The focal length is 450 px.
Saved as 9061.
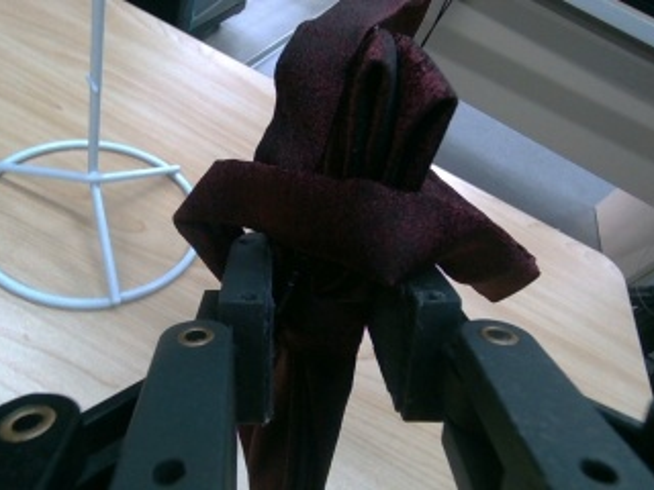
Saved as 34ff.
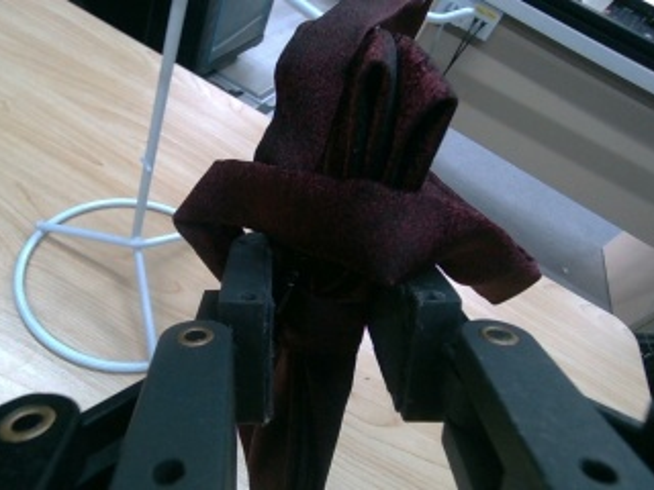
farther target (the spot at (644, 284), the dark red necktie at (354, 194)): The spot at (644, 284).
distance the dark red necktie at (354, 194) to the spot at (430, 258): 19 millimeters.
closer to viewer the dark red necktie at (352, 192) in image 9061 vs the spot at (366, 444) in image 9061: The dark red necktie at (352, 192) in image 9061.
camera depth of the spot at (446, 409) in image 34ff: 81 millimeters.
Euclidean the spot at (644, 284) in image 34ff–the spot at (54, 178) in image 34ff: 1896 millimeters.
